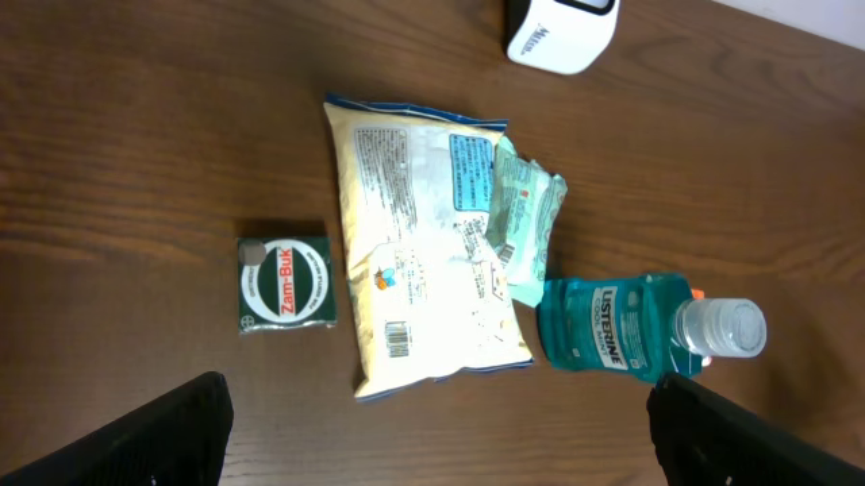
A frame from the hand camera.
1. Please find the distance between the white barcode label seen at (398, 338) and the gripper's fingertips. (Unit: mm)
209
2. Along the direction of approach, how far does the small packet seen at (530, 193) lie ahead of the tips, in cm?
27.1
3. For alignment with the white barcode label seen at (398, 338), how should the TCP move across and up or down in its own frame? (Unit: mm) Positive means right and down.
[-26, 118]
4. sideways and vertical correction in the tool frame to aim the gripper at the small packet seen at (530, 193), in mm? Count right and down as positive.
[77, 50]
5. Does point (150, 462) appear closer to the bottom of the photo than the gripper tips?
yes
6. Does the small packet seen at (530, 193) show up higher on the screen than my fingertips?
yes
